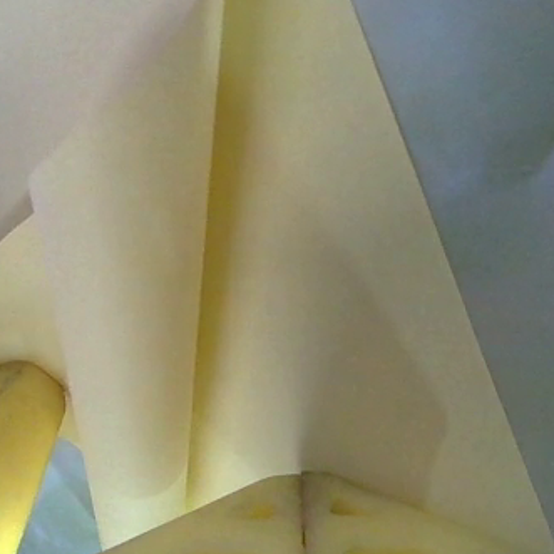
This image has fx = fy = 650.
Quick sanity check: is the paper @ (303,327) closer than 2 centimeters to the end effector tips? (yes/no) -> no
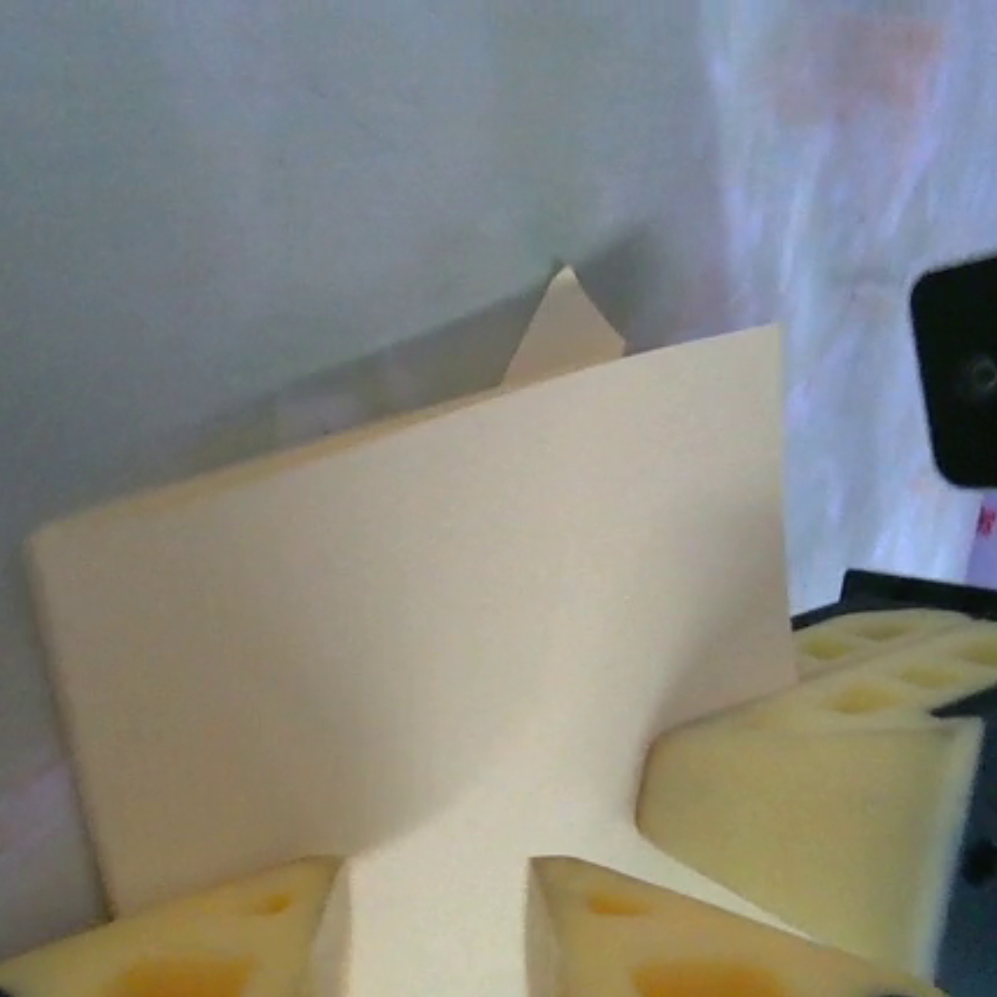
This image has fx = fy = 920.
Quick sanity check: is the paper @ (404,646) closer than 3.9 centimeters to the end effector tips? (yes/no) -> yes
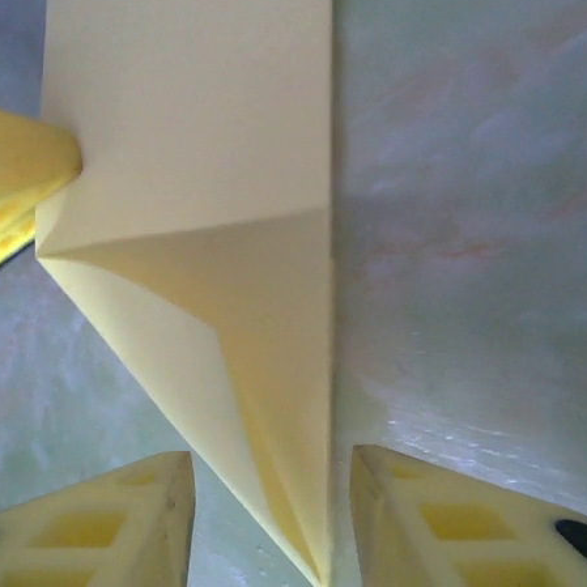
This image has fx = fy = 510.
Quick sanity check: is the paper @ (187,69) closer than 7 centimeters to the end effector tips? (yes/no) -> no
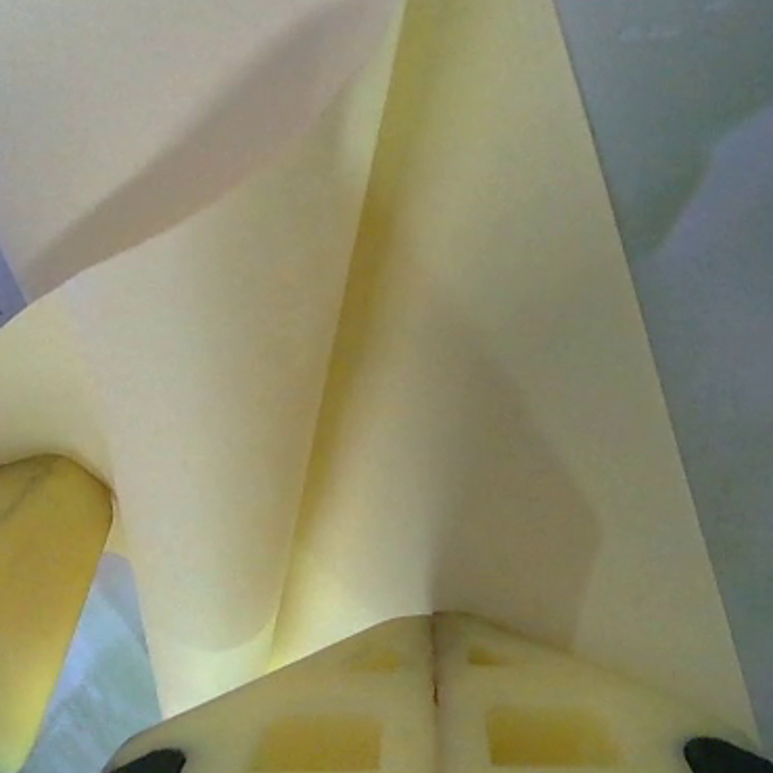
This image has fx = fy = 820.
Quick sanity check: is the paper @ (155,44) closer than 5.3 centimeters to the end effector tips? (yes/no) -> no
